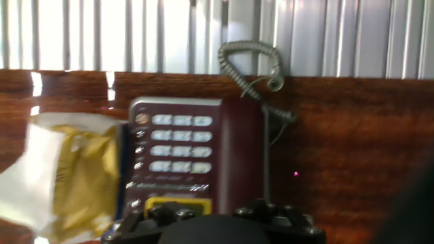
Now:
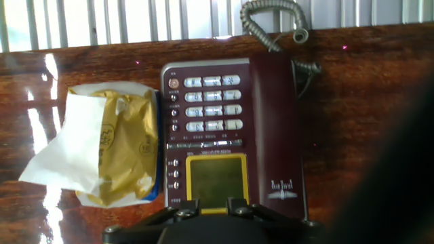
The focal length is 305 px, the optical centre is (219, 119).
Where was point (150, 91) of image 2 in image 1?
[114, 127]
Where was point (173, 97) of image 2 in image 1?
[139, 133]
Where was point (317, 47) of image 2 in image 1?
[294, 94]
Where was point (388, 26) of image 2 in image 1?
[370, 79]
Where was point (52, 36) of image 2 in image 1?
[24, 56]
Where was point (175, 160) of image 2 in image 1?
[137, 201]
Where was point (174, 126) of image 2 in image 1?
[139, 164]
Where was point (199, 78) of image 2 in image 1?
[168, 116]
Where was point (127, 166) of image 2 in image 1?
[83, 204]
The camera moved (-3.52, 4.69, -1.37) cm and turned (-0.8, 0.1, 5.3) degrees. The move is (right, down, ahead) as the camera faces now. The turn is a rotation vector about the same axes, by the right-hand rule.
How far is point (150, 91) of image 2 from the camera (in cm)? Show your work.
Match in image 1: (114, 127)
Lens distortion: small
With the camera's turn undone = (114, 127) rotated by (0.8, -0.1, -5.3) degrees = (114, 132)
Parallax in y = 132 - 91 = 41 px
Pixels from centre = 132 - 119 = 13 px
Depth = (focal length * move down - pixels from centre * move ahead) / parallax = (305 * 4.69 - 13 * (-1.37)) / 41 = (1430.45 - (-17.81)) / 41 = 1448.26 / 41 = 35.3 cm
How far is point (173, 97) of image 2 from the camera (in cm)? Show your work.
Match in image 1: (139, 133)
Lens distortion: small
With the camera's turn undone = (139, 133) rotated by (0.8, -0.1, -5.3) degrees = (140, 136)
Parallax in y = 136 - 97 = 39 px
Pixels from centre = 136 - 119 = 17 px
Depth = (focal length * move down - pixels from centre * move ahead) / parallax = (305 * 4.69 - 17 * (-1.37)) / 39 = (1430.45 - (-23.29)) / 39 = 1453.74 / 39 = 37.3 cm
